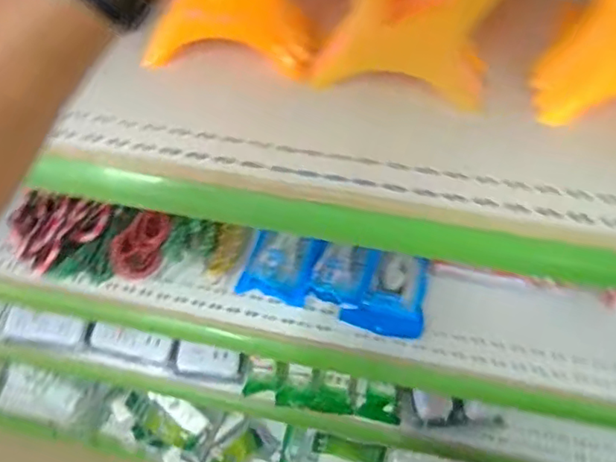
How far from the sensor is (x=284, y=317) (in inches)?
29.94

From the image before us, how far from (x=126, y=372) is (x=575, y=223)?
84.5cm

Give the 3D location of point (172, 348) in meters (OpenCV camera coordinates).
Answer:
(-0.245, 0.212, 1.029)

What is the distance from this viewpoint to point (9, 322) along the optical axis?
103.8cm

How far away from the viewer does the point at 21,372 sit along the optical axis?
1378mm

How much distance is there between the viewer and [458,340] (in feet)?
2.444

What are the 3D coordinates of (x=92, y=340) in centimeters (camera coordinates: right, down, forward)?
(-39.3, 20.0, 103.3)

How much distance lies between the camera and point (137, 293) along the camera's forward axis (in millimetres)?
776

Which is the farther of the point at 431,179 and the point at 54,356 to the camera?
the point at 54,356

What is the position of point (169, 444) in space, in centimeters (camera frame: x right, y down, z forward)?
(-31.3, 48.0, 128.2)

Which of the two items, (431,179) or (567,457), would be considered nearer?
(431,179)

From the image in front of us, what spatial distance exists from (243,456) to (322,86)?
1.004 metres

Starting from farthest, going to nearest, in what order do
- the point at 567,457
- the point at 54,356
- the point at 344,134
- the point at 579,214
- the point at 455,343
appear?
1. the point at 54,356
2. the point at 567,457
3. the point at 455,343
4. the point at 344,134
5. the point at 579,214

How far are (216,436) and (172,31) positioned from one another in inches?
39.33

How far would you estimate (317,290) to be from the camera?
753mm

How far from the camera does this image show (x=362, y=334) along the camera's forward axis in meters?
0.733

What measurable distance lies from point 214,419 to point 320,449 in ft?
0.823

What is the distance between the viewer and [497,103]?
2.059ft

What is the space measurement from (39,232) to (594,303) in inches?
28.99

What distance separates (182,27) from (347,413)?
0.691 metres

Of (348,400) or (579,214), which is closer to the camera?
(579,214)

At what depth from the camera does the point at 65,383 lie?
136.4 centimetres

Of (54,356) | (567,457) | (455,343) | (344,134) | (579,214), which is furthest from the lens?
(54,356)
